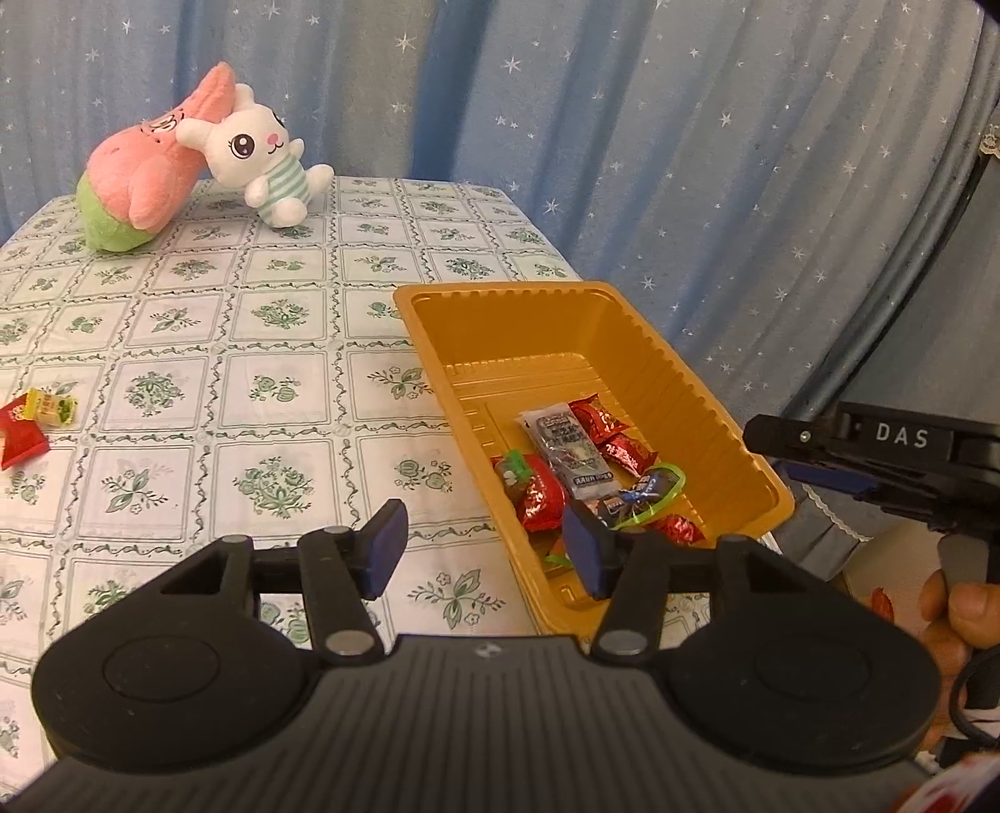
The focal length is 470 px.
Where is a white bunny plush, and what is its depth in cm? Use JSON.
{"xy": [248, 151], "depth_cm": 39.4}
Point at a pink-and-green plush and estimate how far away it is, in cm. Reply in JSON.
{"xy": [140, 176], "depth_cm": 32.5}
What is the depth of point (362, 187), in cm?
61.0
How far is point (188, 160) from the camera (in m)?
0.379
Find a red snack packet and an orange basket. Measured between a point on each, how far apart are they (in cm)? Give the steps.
Red snack packet: pixel (595, 419), depth ~ 35.0 cm
Orange basket: pixel (501, 351), depth ~ 39.7 cm
Offset across the image ~ 9.0 cm
Depth offset = 39.7 - 35.0 = 4.7 cm
Distance = sqrt(offset across the image**2 + depth offset**2) = sqrt(9.0**2 + 4.7**2) = 10.2 cm
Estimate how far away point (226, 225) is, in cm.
46.3
